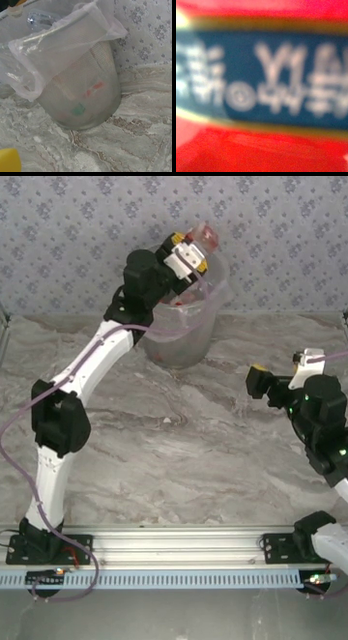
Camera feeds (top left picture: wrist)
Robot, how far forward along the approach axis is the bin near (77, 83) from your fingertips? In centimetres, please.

28.9 cm

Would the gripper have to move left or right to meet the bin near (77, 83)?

left

